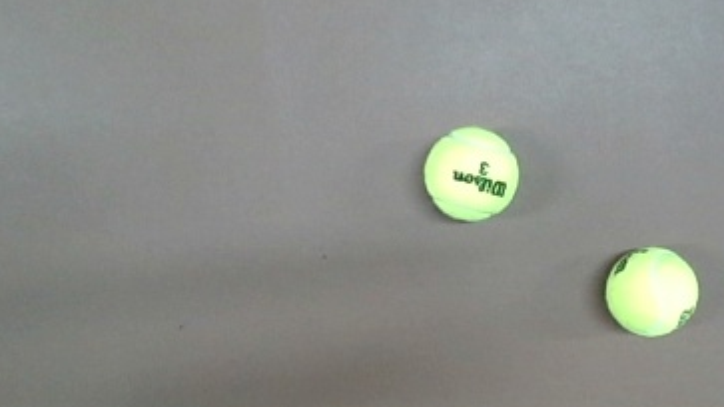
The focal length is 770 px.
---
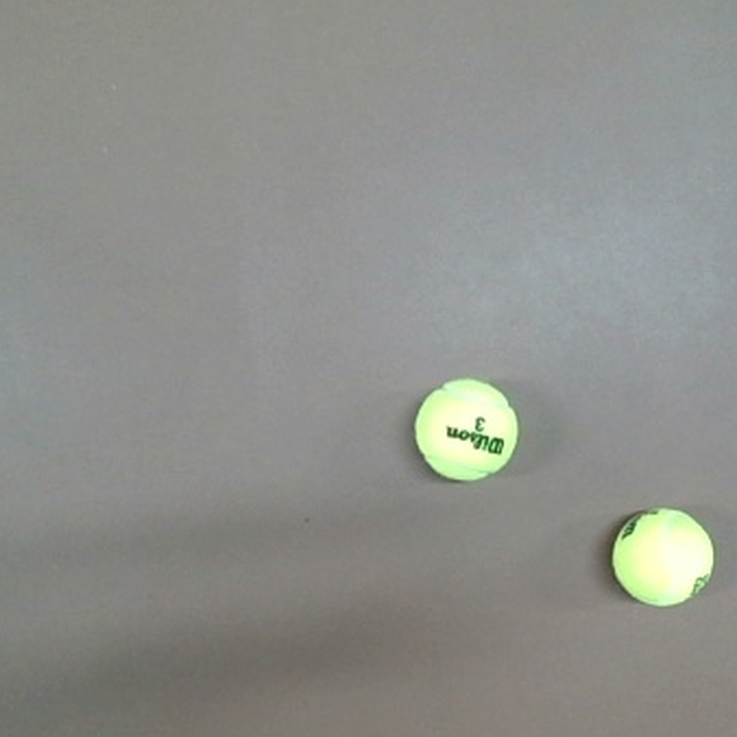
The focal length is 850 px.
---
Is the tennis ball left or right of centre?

right

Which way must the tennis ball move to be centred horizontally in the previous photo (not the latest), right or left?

left

